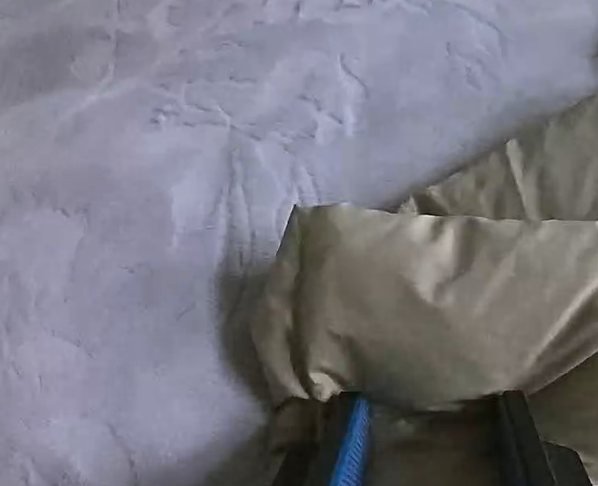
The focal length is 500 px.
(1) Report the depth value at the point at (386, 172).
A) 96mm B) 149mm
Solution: B)
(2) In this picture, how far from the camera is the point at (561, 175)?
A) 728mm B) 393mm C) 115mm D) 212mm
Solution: C)
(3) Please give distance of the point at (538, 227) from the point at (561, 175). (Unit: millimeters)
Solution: 21mm
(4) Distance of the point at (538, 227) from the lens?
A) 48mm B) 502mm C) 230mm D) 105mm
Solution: D)
